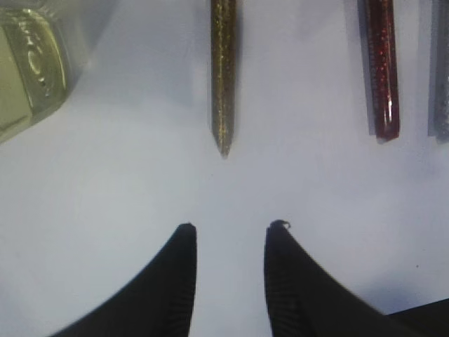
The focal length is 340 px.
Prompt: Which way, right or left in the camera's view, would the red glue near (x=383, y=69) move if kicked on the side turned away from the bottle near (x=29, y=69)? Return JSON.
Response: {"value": "left"}

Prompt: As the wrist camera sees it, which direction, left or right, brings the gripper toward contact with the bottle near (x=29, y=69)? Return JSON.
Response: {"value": "left"}

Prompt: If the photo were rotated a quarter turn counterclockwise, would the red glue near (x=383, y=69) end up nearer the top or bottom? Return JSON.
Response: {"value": "top"}

